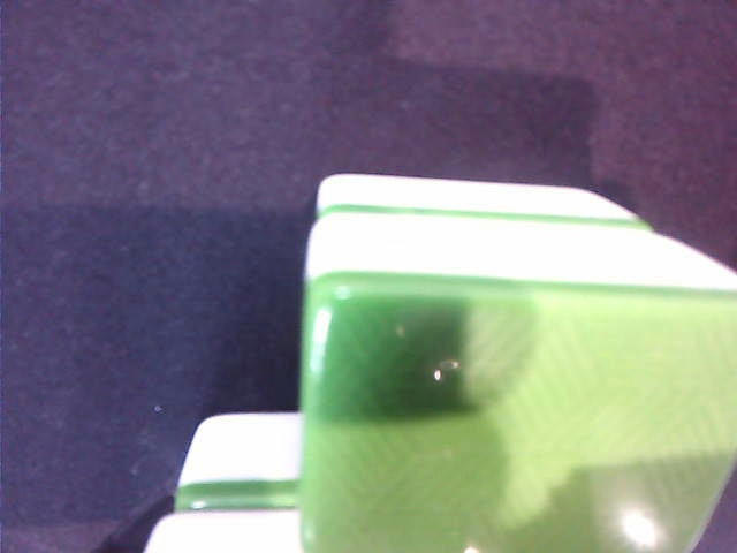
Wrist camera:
- Tell me which of the point at <57, 273> and the point at <575, 468> is more distant from the lens. Answer in a sentence.
- Depth comparison of the point at <57, 273> and the point at <575, 468>: the farther is the point at <57, 273>.
- depth from camera for the point at <182, 135>
Answer in a sentence.
- The point at <182, 135> has a depth from the camera of 8cm.
- Less than 20cm from the camera: is that where the point at <529, 175> is?
- yes
- the depth at the point at <275, 197>? Answer in a sentence.
- Along the camera's viewing axis, the point at <275, 197> is 8cm out.
- From where this photo was taken, how far away is the point at <146, 135>? Answer in a sentence.
- The distance from the camera to the point at <146, 135> is 8cm.
- What depth does the camera see the point at <450, 50> at? Answer in a sentence.
- The range from the camera to the point at <450, 50> is 8cm.
